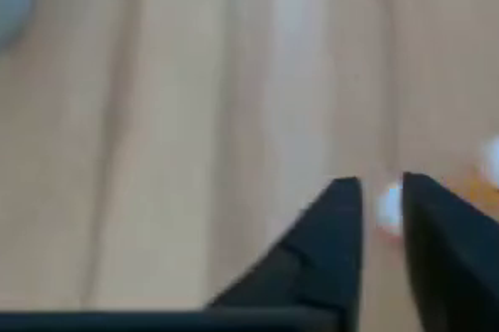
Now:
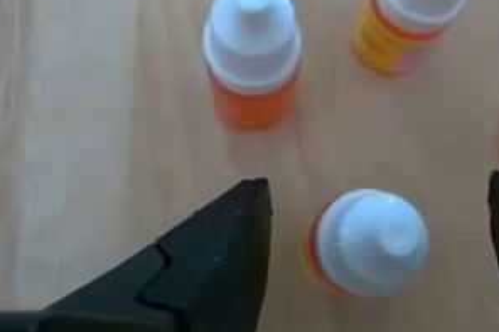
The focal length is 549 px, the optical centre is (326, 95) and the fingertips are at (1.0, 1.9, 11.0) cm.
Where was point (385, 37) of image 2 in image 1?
[489, 195]
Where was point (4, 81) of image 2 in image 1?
[252, 198]
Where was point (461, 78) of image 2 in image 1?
out of view
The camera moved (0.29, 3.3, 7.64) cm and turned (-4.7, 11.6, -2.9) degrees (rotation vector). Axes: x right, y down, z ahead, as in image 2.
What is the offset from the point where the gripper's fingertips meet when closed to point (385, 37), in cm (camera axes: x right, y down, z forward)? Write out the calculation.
In image 1: (489, 195)
Lens distortion: small
Corrected for the turn = (489, 195) rotated by (4.7, -11.6, 2.9) degrees = (368, 151)
Shift in y = 151 - 37 = 114 px
Pixels from centre = 151 - 95 = 56 px
Depth = (focal length * move down - pixels from centre * move ahead) / shift = (549 * 3.3 - 56 * 7.64) / 114 = (1811.7 - 427.84) / 114 = 1383.86 / 114 = 12.1 cm
Right of the camera = (x - centre x) * depth / focal length = (385 - 326) * 12.1 / 549 = 1.3 cm
Down from the camera = (y - centre y) * depth / focal length = (37 - 95) * 12.1 / 549 = -1.3 cm
From the fingertips = (right, down, depth) - fingertips = (1.3, -1.3, 12.1) - (1.0, 1.9, 11.0) = (0.3, -3.2, 1.1) cm
If I closed now, would that point be between the fingertips? no
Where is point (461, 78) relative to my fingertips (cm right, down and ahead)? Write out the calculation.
In image 1: out of view, so can't triangulate
Depth: about 13.5 cm
Right of the camera = (x - centre x) * depth / focal length = (461 - 326) * 13.5 / 549 = 3.3 cm
Down from the camera = (y - centre y) * depth / focal length = (78 - 95) * 13.5 / 549 = -0.4 cm
From the fingertips = (right, down, depth) - fingertips = (3.3, -0.4, 13.5) - (1.0, 1.9, 11.0) = (2.3, -2.3, 2.5) cm
If I closed now, would that point be between the fingertips? no
